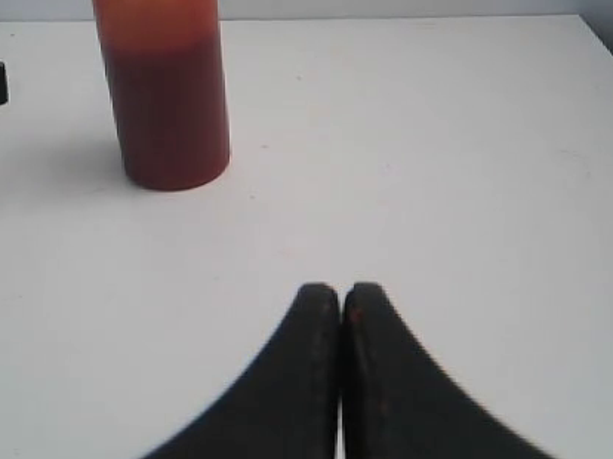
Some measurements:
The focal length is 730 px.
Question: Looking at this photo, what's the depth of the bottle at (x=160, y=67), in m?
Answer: 0.439 m.

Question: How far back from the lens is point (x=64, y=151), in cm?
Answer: 50.8 cm.

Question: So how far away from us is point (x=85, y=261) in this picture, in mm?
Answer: 416 mm.

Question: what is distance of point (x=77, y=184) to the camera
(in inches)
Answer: 18.8 in.

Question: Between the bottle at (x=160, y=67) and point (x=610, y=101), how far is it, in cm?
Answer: 34.1 cm.

